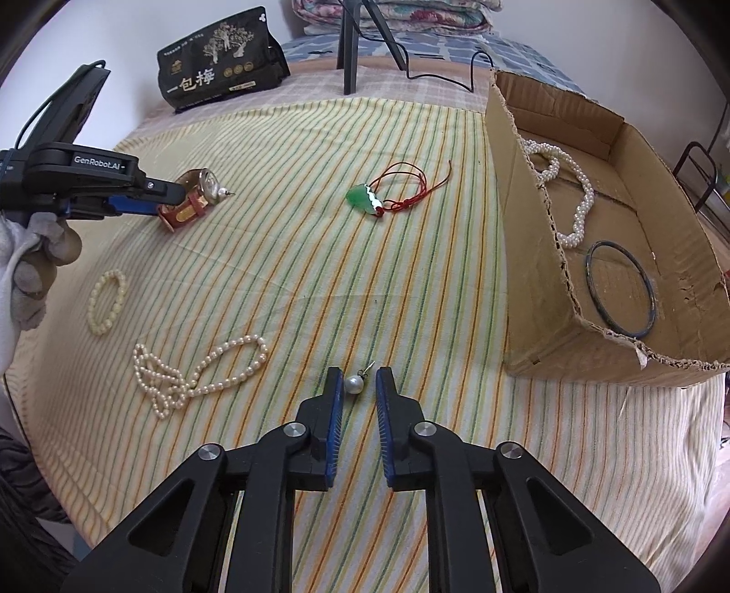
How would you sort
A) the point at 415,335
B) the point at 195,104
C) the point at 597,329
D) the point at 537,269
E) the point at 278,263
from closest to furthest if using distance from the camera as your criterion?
the point at 597,329 < the point at 537,269 < the point at 415,335 < the point at 278,263 < the point at 195,104

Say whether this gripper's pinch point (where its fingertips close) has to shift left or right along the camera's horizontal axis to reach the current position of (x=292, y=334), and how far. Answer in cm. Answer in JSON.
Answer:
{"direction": "left", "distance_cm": 3.4}

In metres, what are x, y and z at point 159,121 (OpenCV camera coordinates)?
(-0.381, -0.347, 0.347)

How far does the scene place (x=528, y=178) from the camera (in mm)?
96

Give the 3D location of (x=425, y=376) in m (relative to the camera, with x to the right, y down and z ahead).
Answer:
(0.030, 0.032, 0.120)

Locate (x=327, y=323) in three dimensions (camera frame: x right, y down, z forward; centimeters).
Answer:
(-1.5, 1.0, 13.6)

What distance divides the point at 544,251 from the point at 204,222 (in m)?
0.209

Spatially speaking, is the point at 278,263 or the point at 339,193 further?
the point at 339,193

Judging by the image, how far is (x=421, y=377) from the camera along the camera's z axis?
0.120 meters

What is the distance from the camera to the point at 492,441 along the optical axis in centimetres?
10.3

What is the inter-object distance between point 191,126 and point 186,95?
0.140 m

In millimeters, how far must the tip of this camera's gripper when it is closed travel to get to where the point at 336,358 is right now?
16

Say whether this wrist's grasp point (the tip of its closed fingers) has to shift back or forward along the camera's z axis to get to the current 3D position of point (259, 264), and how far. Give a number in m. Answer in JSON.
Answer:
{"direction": "forward", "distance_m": 0.026}

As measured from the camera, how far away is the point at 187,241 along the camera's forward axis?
17.3 centimetres

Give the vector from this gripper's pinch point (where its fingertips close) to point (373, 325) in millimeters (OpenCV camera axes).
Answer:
(6, -26, 4)

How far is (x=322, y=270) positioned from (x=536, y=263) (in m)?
0.105

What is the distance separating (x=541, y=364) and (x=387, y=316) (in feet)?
0.245

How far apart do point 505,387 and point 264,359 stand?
11.5 cm

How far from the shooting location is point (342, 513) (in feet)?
0.313

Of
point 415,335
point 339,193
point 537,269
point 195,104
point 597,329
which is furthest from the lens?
point 195,104

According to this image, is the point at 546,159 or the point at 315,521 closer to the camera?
the point at 315,521

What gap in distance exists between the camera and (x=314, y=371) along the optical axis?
4.95 inches

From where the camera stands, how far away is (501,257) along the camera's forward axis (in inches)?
5.65

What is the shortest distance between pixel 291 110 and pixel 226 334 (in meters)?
0.261

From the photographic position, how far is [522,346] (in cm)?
10.2

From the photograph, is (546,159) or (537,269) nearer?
(537,269)

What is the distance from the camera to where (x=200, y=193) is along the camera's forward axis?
0.568 ft
